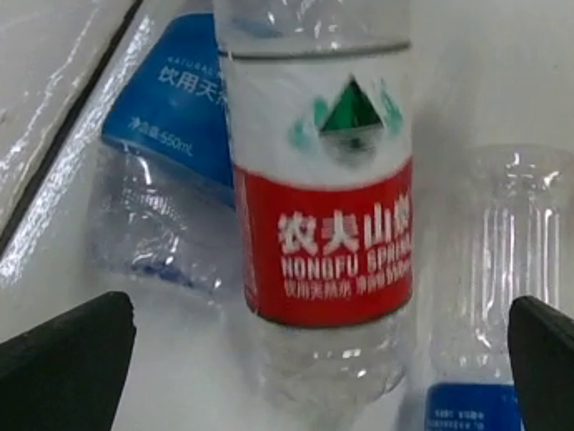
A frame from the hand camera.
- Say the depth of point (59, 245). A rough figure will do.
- 283 mm
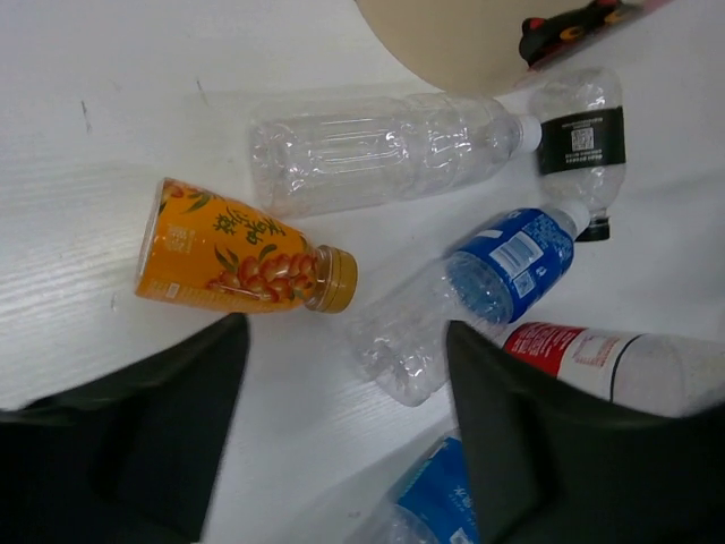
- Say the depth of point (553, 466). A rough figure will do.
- 62 mm
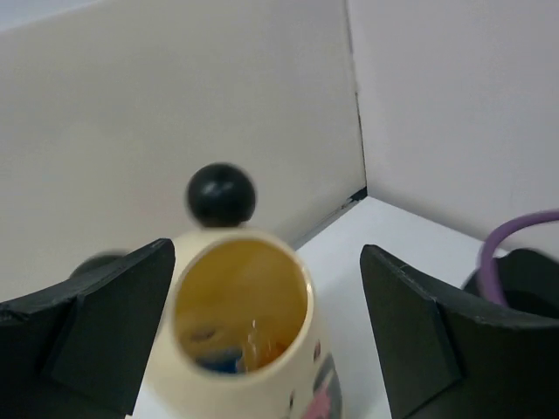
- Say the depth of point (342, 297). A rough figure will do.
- 659 mm
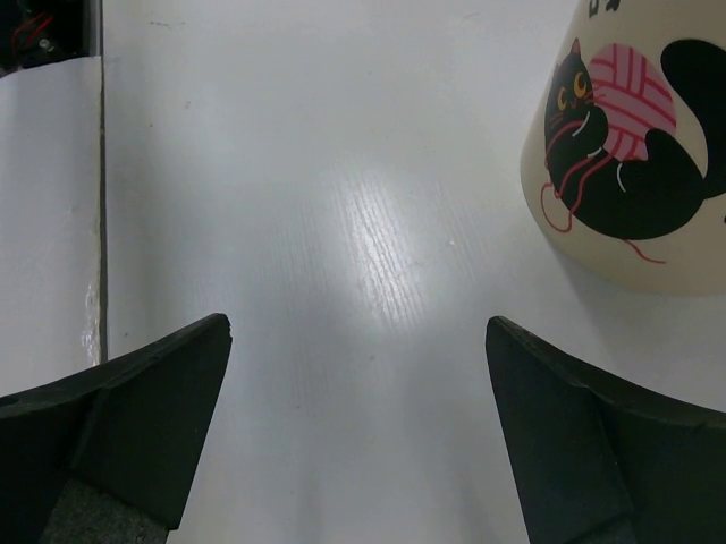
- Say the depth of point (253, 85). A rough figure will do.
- 431 mm
